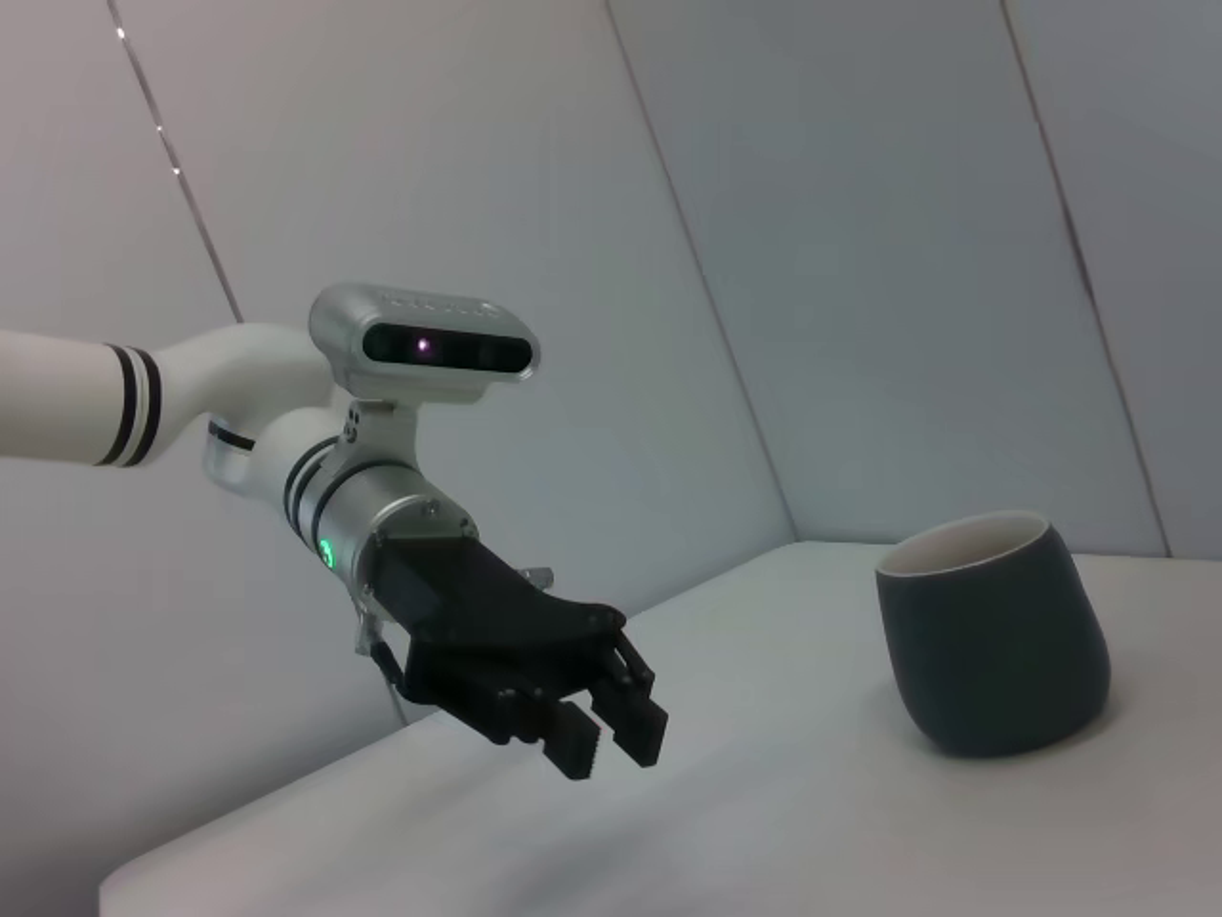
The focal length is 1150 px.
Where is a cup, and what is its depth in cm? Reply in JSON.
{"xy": [993, 633], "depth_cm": 49.8}
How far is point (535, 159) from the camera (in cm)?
93.7
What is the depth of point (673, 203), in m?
0.987
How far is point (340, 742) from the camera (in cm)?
87.0
